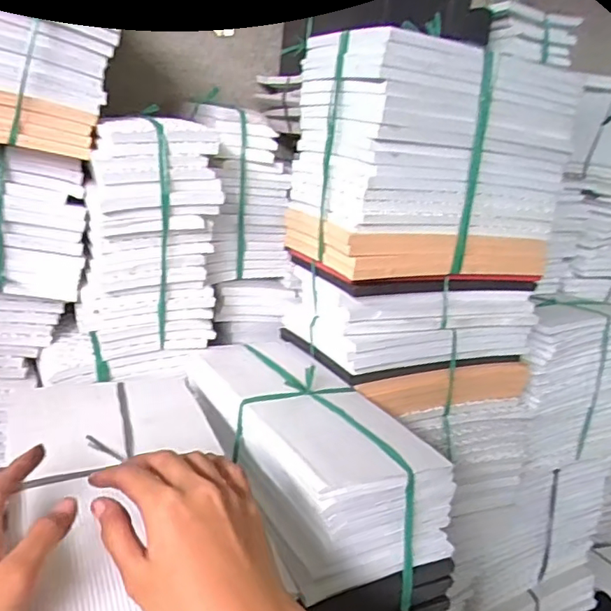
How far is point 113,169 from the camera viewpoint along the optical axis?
0.523 meters

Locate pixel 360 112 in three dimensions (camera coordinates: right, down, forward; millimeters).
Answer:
(55, -193, 554)

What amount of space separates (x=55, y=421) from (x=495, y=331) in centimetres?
50.5

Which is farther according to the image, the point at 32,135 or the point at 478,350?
the point at 478,350

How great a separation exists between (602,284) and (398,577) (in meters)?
0.814

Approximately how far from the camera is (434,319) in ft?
2.074

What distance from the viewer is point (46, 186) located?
555mm

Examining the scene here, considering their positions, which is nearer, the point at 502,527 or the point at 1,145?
the point at 1,145

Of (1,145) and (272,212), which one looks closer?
(1,145)

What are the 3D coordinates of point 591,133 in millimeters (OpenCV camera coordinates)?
(599, -359, 1155)

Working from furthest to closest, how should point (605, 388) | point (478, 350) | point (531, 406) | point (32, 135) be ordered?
point (605, 388) → point (531, 406) → point (478, 350) → point (32, 135)

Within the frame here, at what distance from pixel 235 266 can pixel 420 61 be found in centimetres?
31.1

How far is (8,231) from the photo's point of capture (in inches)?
21.36

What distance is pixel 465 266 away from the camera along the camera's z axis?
0.634 meters

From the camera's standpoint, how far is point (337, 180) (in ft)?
1.904

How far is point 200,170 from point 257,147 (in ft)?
0.374

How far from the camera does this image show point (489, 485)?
2.651ft

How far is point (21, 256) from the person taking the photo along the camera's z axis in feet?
1.817

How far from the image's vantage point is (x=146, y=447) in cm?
43.9

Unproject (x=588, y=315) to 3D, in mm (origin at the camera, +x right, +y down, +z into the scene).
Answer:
(421, 15, 822)

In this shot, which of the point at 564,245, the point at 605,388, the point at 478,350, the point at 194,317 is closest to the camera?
the point at 194,317

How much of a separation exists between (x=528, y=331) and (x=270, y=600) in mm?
569

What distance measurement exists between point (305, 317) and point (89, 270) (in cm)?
25.0
